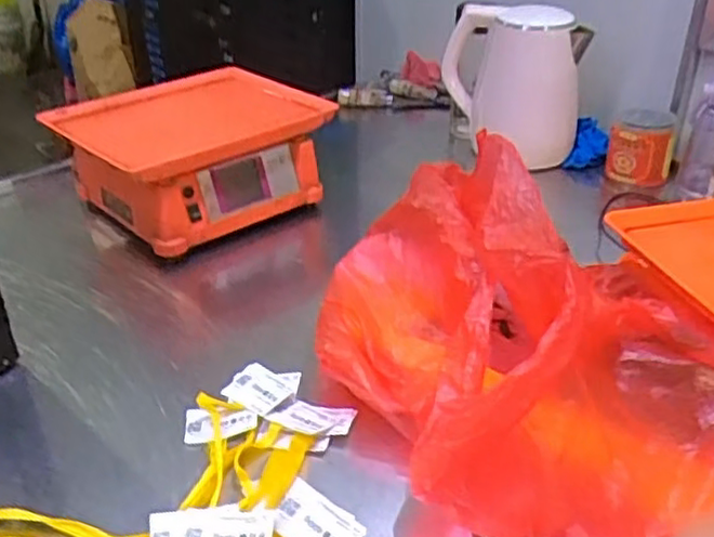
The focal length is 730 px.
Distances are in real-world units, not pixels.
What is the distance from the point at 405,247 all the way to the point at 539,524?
31.0 cm

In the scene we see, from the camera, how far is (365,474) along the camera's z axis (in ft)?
1.964

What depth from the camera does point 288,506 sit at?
53.0 cm

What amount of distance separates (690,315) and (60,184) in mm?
931

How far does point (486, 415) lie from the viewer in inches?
17.72

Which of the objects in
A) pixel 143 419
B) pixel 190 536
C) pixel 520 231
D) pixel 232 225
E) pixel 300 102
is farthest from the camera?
pixel 300 102

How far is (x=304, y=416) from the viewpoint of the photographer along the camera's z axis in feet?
2.060

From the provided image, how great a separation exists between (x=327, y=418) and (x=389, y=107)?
94.9cm

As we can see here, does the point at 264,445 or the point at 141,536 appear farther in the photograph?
the point at 264,445

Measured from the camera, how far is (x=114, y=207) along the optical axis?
971mm

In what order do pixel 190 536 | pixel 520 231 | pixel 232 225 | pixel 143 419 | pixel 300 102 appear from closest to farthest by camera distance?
pixel 190 536 < pixel 520 231 < pixel 143 419 < pixel 232 225 < pixel 300 102

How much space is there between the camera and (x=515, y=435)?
0.460 metres

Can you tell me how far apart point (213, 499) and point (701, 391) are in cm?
36.8

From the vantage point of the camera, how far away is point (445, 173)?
73.9cm

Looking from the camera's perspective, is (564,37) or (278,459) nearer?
(278,459)

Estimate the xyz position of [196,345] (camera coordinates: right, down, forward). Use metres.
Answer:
(-0.161, 0.078, 0.737)

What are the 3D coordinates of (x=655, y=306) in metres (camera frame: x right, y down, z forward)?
(0.233, 0.030, 0.576)

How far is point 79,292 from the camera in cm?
83.5

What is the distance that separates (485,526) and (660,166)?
0.694 m

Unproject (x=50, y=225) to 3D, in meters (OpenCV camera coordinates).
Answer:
(-0.419, -0.058, 1.004)

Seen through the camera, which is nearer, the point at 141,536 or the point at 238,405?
the point at 141,536

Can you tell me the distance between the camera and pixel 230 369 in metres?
0.697

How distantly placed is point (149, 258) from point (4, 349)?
0.781 ft
